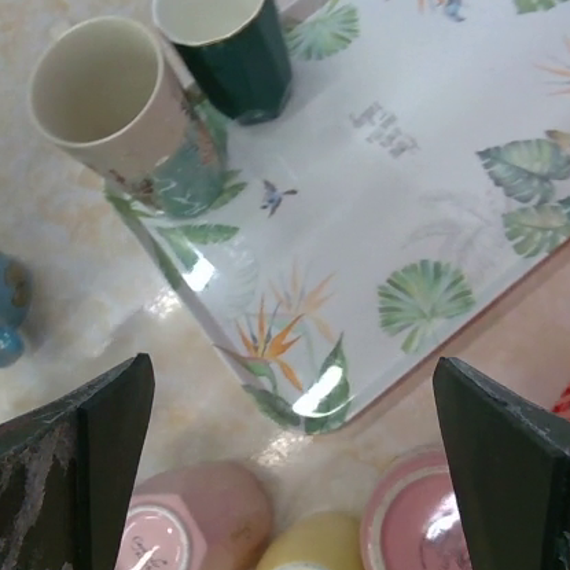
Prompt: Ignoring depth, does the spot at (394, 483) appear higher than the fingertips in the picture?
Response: no

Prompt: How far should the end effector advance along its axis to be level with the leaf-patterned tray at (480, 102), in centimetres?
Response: 31.5 centimetres

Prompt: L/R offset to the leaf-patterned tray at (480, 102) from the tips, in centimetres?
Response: right 14.3 centimetres

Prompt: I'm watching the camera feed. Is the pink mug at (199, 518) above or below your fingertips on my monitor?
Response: below

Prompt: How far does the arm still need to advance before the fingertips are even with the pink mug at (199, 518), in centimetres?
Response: 1.4 centimetres

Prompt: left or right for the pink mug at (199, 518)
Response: left

